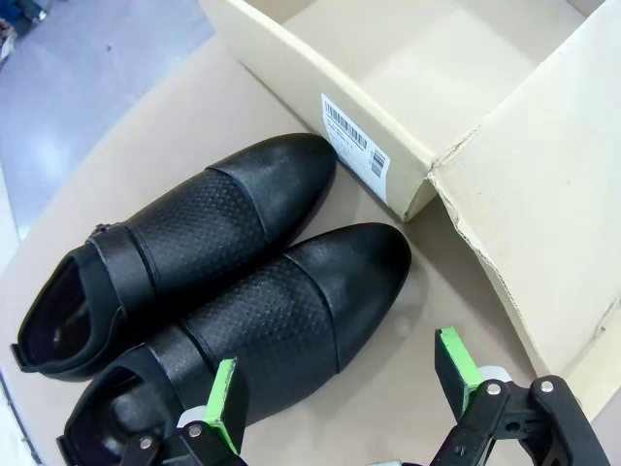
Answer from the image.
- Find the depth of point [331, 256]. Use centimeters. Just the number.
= 21.6
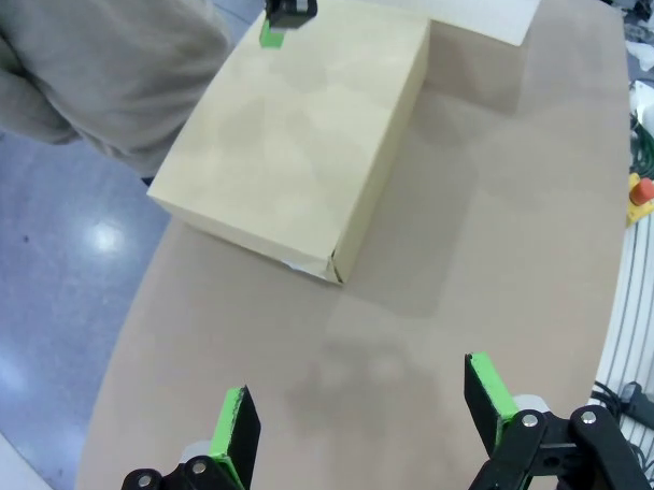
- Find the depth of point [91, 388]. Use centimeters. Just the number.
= 130.7
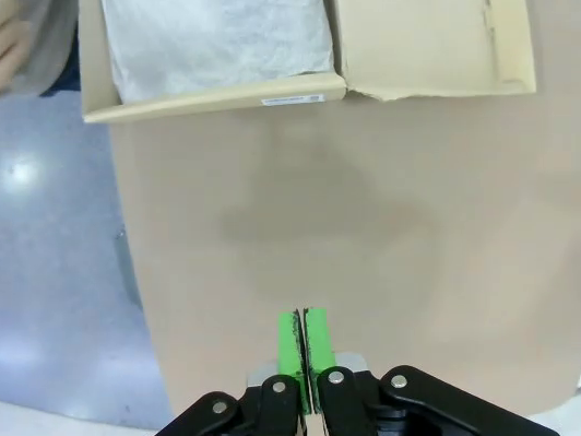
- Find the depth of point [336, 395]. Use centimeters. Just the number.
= 9.2
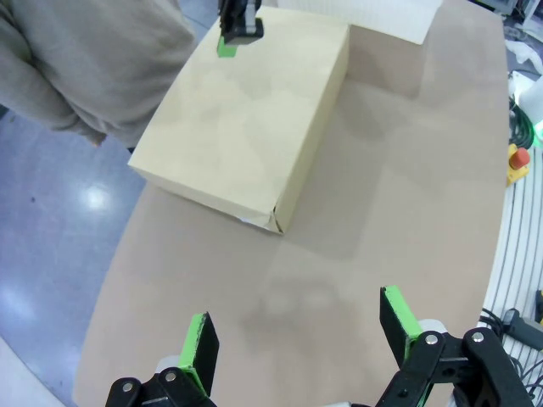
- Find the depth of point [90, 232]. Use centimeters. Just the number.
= 143.0
